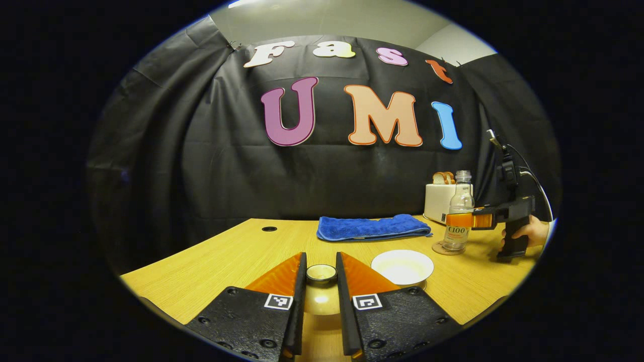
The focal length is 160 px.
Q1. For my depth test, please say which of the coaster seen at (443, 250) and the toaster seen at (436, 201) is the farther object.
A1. toaster

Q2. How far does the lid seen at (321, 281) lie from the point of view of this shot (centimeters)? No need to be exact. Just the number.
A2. 10

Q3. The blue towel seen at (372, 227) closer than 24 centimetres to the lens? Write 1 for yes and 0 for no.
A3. 0

